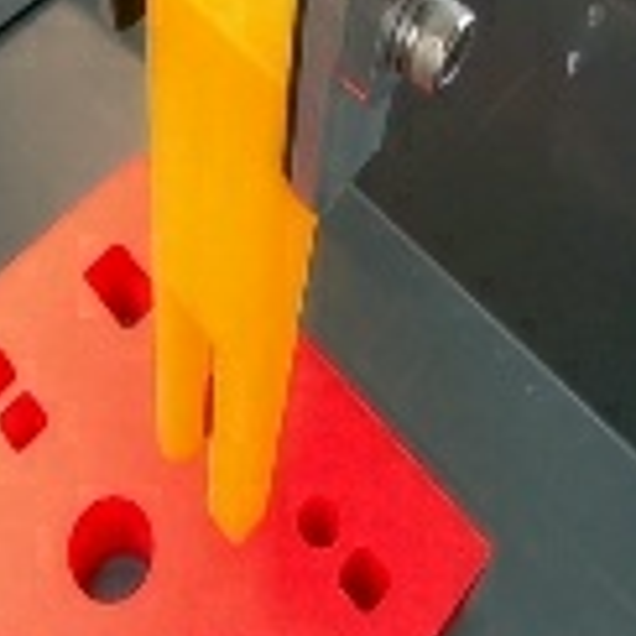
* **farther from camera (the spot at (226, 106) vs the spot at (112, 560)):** The spot at (112, 560)
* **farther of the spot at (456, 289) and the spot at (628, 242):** The spot at (456, 289)
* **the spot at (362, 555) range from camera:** 355 mm
